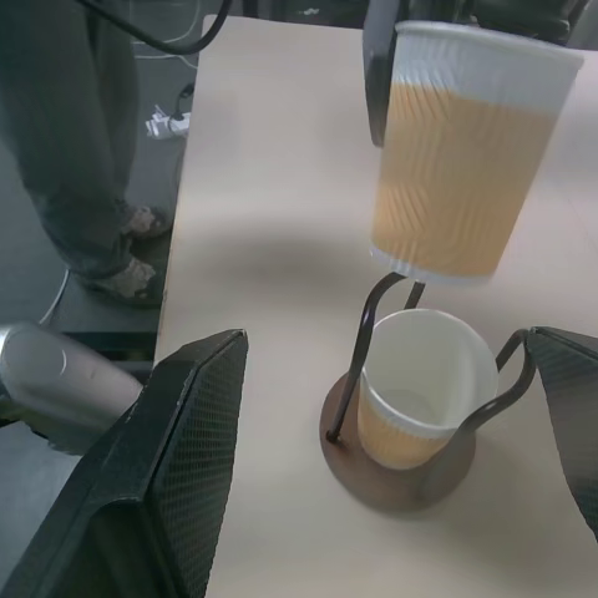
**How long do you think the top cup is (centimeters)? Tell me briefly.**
Roughly 8.6 centimetres at its longest.

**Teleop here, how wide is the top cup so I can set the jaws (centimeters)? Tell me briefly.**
Roughly 5.5 centimetres.

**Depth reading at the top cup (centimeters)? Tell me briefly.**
15.2 centimetres, roughly.

